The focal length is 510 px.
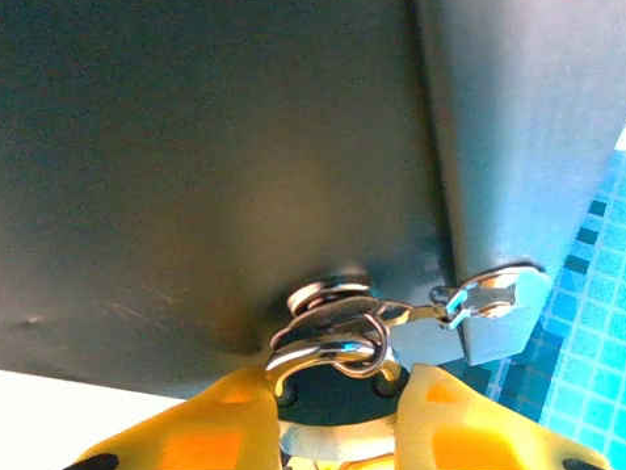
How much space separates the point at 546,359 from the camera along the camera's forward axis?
643 mm

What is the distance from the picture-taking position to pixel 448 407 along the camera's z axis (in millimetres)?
75

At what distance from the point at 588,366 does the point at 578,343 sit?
0.030 meters

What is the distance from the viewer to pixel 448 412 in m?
0.074

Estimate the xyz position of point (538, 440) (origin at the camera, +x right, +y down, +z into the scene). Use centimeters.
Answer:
(2.9, 2.7, 6.6)

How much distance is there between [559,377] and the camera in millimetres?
634

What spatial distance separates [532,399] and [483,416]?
639 mm

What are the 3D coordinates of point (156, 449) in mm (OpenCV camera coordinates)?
(-20, 27, 66)

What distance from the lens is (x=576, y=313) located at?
2.135 ft

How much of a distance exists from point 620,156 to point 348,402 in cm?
76.2

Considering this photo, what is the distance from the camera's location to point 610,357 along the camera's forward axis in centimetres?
62.8

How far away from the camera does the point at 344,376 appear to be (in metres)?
0.086

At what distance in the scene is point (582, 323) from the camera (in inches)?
25.43

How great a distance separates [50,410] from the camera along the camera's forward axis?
0.710ft

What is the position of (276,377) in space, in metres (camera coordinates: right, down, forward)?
(-0.006, 0.024, 0.089)
